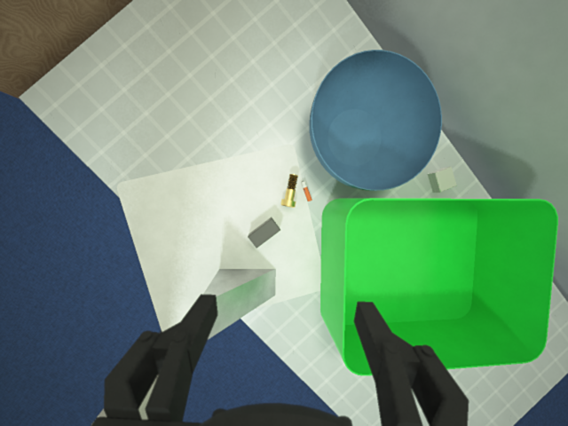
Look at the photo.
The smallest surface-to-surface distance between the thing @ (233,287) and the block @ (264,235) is 0.05 metres.
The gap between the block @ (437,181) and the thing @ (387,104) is 0.09 metres.
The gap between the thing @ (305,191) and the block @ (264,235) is 0.08 metres.
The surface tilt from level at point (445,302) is 0°.
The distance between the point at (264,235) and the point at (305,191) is 0.13 metres.
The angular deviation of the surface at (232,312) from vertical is 38°.
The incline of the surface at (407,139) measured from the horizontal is 53°.
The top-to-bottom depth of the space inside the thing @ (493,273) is 0.13 metres.
